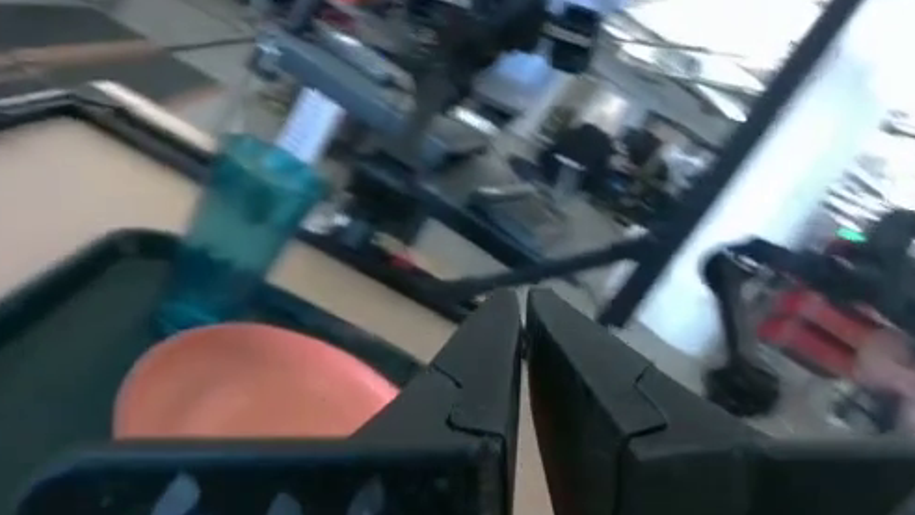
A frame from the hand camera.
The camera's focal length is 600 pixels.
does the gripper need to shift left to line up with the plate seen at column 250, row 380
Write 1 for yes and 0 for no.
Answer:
1
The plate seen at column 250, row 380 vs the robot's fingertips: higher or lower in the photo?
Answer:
lower
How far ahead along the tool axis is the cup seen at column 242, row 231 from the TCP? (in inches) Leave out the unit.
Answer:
13.5
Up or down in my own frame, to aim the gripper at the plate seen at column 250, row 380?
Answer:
down
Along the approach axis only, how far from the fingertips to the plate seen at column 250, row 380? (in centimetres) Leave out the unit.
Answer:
28.3
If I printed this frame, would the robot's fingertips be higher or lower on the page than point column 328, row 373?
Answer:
higher
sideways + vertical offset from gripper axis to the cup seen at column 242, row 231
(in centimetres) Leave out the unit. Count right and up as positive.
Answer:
(-19.0, -12.3)
